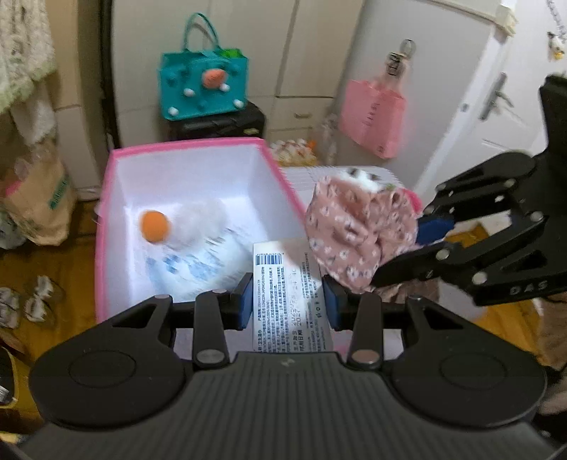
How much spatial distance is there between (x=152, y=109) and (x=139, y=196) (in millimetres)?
711

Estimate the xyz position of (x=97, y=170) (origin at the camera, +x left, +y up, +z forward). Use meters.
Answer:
(0.874, 0.228, 0.992)

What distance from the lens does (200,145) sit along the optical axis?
31.5 centimetres

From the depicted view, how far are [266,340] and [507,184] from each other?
17.3 cm

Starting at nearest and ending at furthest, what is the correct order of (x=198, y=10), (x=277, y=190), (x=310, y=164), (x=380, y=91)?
(x=277, y=190) < (x=198, y=10) < (x=380, y=91) < (x=310, y=164)

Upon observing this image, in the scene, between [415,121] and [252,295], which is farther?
[415,121]

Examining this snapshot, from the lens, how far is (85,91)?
2.445ft

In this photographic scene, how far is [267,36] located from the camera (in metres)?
0.847

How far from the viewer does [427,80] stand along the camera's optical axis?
2.484 feet

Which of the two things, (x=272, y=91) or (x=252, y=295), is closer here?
(x=252, y=295)

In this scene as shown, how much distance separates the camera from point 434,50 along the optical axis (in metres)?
0.684

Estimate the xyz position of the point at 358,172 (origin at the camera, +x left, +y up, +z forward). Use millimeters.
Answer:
(-114, 72, 398)

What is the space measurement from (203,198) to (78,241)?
98.8cm

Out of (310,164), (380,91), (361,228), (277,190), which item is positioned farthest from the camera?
(310,164)

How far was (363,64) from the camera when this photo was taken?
102.3cm

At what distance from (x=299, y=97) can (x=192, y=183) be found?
97.3 cm

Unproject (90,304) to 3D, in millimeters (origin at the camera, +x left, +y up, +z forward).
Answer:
(747, -329, 768)

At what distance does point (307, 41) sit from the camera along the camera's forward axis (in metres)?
0.935

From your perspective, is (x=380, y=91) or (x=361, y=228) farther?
(x=380, y=91)

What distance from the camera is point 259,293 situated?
13.7 cm

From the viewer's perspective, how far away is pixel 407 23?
0.747m

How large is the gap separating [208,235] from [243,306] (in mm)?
219

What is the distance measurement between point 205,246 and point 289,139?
1.111 metres
